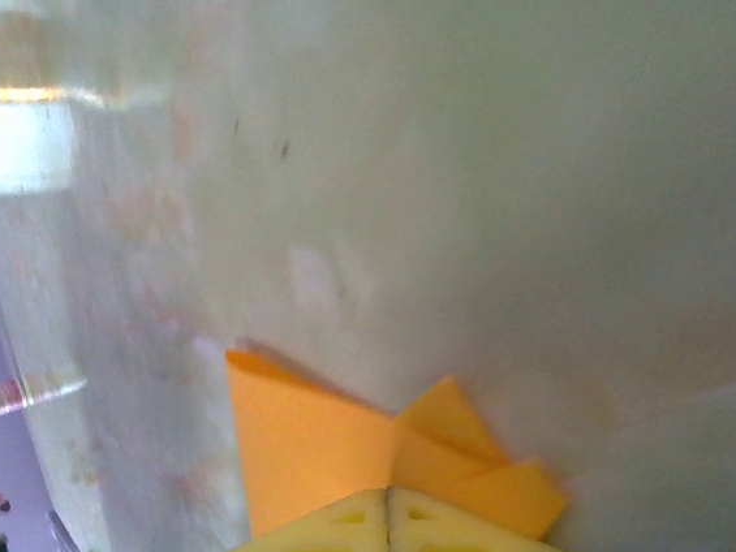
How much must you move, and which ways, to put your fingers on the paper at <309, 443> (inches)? 0.6 to the left, 0.1 up and 0.7 forward
